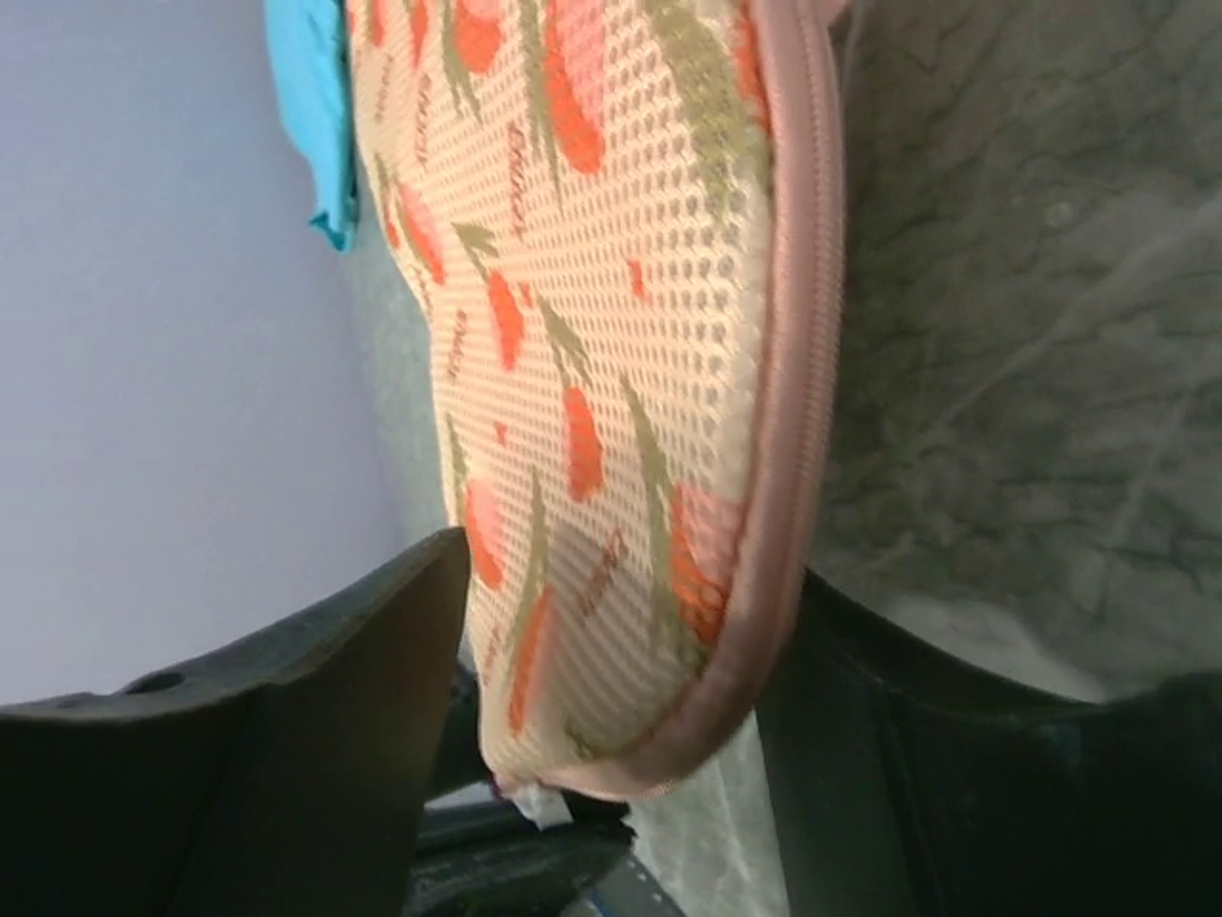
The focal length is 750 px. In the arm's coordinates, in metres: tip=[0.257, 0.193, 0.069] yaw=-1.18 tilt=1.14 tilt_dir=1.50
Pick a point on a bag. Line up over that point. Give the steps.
Bag: pixel (608, 191)
Where the gripper would land: (599, 547)
Gap right in the picture ≈ 0.011 m
Gap up in the picture ≈ 0.069 m
Picture right, in the arm's axes = (cos(yaw), sin(yaw)) = (cos(-1.18), sin(-1.18)) = (0.381, -0.925)
Picture up, in the arm's axes = (-sin(yaw), cos(yaw)) = (0.925, 0.381)
Move = gap right × picture right + gap up × picture up = 0.011 × (0.381, -0.925) + 0.069 × (0.925, 0.381) = (0.068, 0.016) m
Target = tip + move = (0.257, 0.193) + (0.068, 0.016) = (0.325, 0.209) m
Distance to move = √(0.068² + 0.016²) = 0.070 m
Lined up to begin with (within 0.02 m)? 0.070 ≥ 0.02, so no
